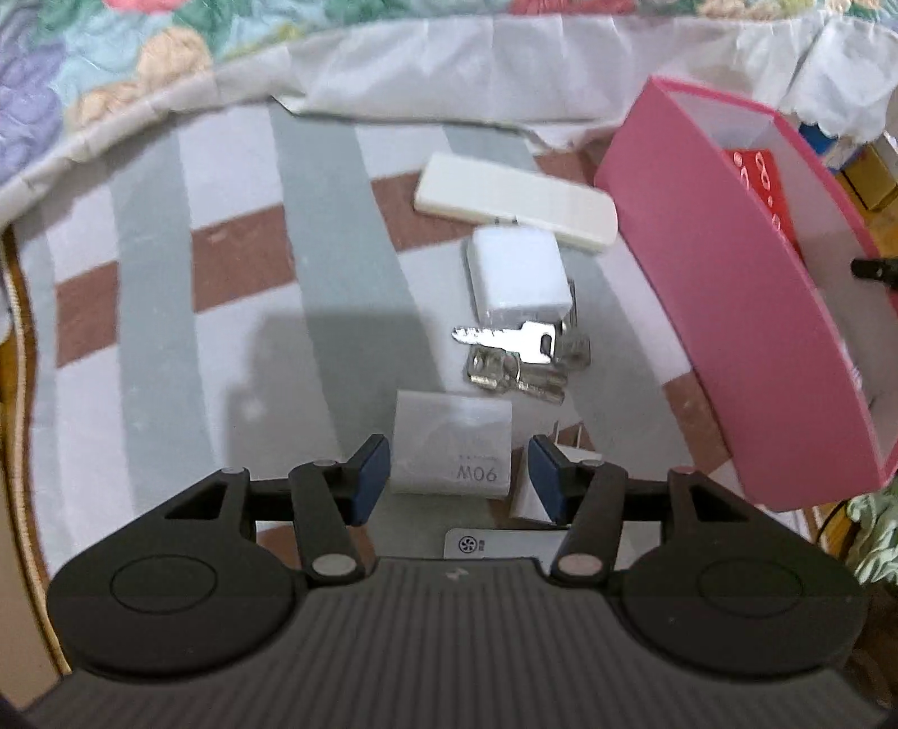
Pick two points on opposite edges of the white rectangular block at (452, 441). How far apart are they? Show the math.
Real size ≈ 4.7 cm
Opposite edges: (449, 494), (455, 395)
Apparent size = √((455 − 449)² + (494 − 395)²) = 99 px
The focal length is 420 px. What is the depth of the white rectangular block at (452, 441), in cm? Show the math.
Depth = focal length × real size ÷ apparent size = 420 × 4.7 ÷ 99 = 19.9 cm
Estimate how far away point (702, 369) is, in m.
0.246
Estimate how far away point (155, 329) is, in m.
0.217
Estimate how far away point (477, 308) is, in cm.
24.1
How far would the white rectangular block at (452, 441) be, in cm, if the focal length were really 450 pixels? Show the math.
Depth = focal length × real size ÷ apparent size = 450 × 4.7 ÷ 99 = 21.4 cm
